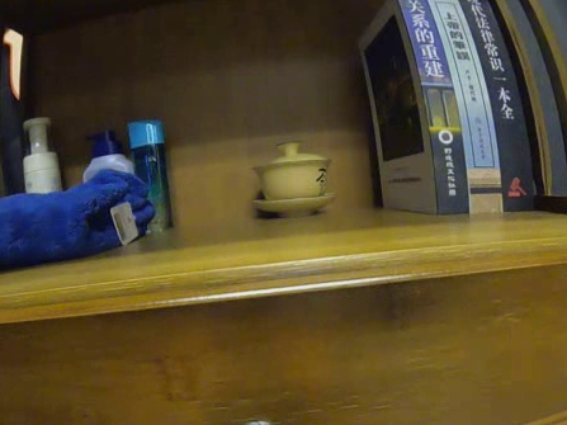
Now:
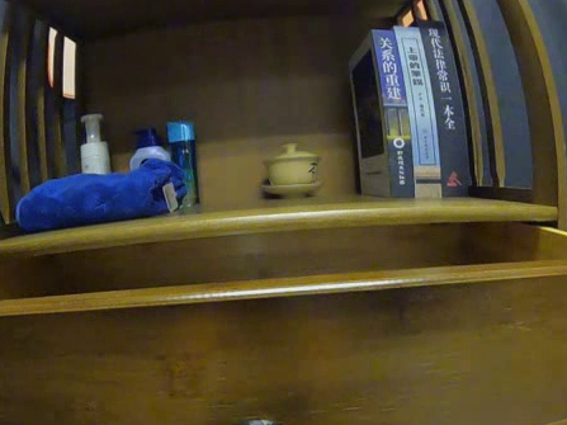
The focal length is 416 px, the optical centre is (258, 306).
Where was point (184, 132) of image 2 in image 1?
[150, 134]
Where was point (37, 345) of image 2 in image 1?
moved
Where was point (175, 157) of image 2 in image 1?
[139, 167]
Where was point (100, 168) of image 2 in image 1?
[46, 185]
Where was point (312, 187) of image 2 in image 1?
[321, 200]
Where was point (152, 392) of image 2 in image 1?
moved
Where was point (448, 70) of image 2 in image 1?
[497, 43]
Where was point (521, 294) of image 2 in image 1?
moved
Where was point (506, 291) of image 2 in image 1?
moved
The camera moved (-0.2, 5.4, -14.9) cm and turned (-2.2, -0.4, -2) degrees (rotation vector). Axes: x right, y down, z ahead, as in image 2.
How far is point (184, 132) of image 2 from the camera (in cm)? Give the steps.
In image 1: (150, 134)
Lens distortion: too large to triangulate
Estimated depth ≈ 57.5 cm
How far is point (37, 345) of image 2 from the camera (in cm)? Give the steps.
In image 1: it moved, so can't triangulate
Estimated depth ≈ 14.3 cm
